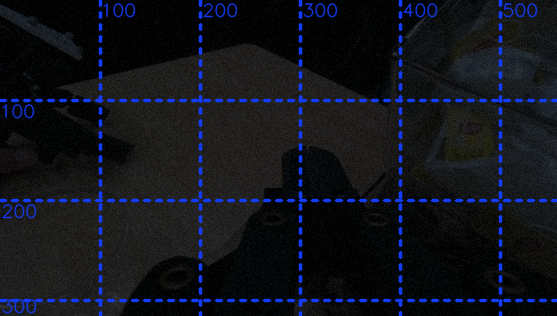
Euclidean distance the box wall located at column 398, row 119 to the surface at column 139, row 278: 221 mm
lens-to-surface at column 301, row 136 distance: 407 mm
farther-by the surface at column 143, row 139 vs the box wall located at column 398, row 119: 236 mm
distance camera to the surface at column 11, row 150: 266 mm
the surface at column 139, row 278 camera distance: 229 mm
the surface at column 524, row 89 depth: 115 mm
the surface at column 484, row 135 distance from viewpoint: 129 mm
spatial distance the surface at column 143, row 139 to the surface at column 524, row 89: 358 mm
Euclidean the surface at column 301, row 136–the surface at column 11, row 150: 310 mm
